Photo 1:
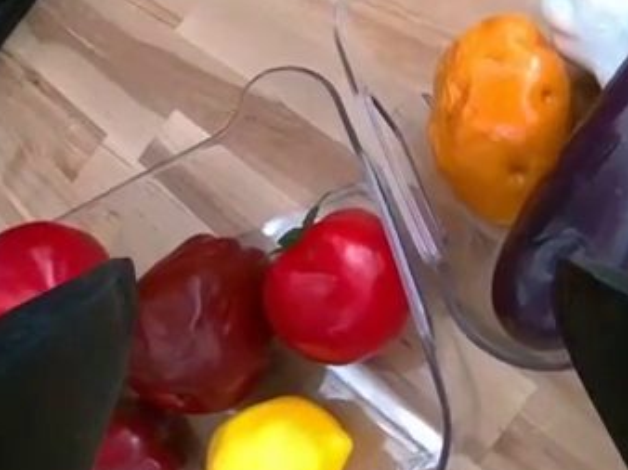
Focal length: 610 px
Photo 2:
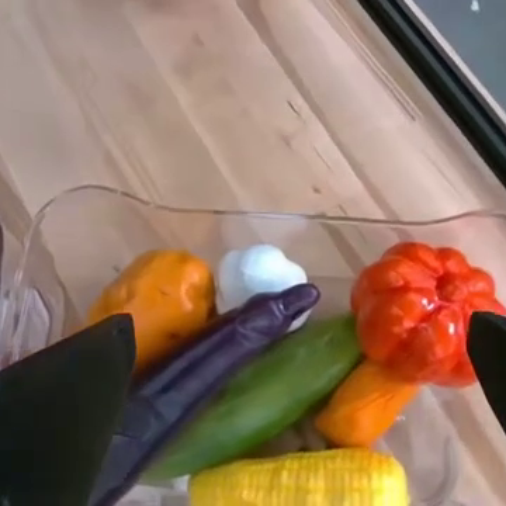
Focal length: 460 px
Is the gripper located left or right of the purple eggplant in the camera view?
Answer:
right
